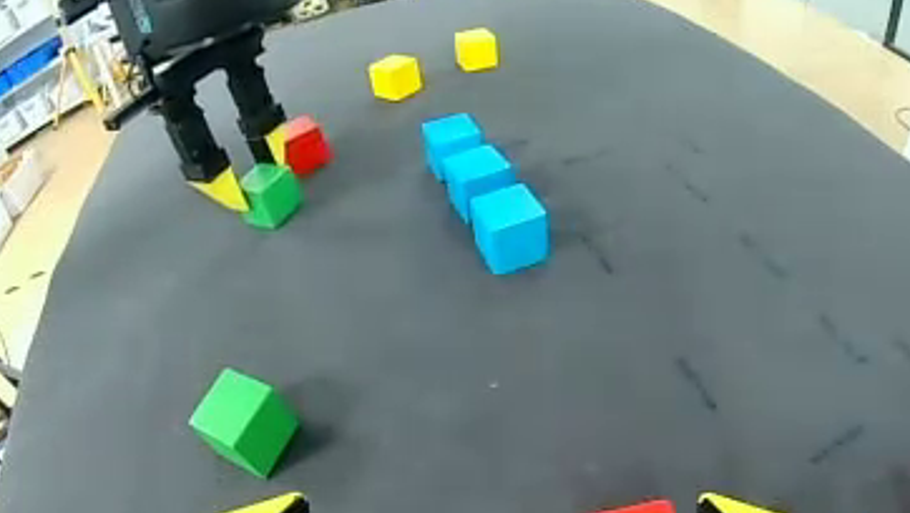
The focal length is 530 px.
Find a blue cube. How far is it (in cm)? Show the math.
Position in the image: (509, 220)
Opposite edges: (500, 191), (524, 268)
Size in the image = √((524 − 500)² + (268 − 191)²) = 81 px
Actual size ≈ 4.1 cm
Distance = focal length × actual size / size in the image = 530 × 4.1 / 81 = 26.8 cm
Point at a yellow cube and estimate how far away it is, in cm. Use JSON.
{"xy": [395, 76], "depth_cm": 40.0}
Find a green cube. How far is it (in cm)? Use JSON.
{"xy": [245, 421], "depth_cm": 18.5}
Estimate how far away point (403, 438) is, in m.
0.211
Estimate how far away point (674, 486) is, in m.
0.190
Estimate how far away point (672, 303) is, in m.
0.251
